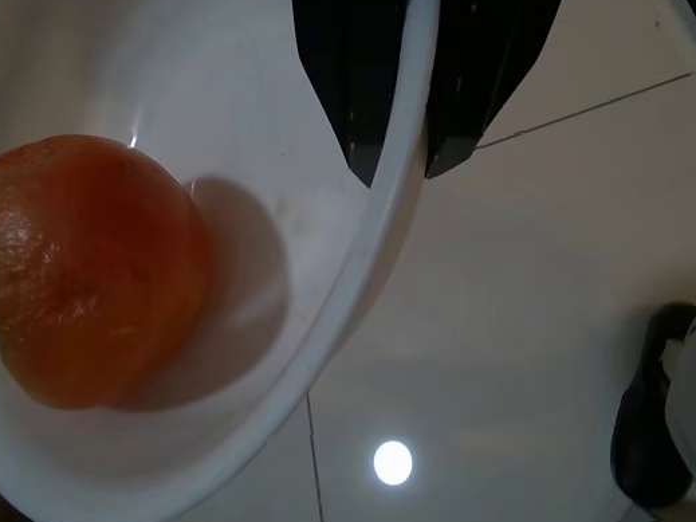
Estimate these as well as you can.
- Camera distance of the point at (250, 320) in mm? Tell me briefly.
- Close to 137 millimetres.
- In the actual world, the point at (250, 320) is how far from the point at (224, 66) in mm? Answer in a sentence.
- I get 74 millimetres.
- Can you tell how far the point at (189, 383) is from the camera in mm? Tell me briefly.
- Depth: 141 millimetres.
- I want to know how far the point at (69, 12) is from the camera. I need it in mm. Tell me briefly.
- 170 millimetres, roughly.
